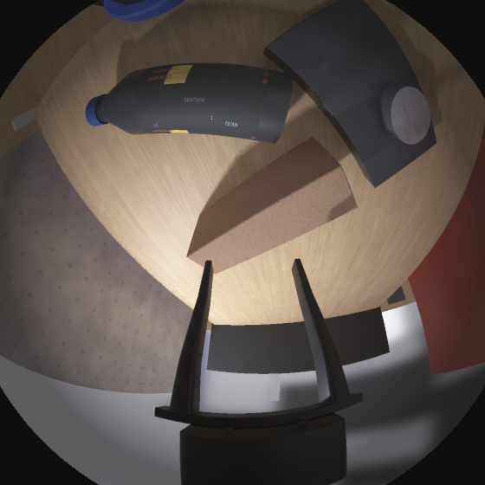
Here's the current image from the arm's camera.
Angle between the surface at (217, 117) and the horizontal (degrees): 21
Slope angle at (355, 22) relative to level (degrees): 0
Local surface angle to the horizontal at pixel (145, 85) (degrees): 28
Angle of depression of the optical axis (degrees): 41
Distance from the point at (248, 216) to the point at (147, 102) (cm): 11
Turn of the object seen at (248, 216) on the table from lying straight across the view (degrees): 41
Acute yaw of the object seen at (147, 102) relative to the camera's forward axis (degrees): 84
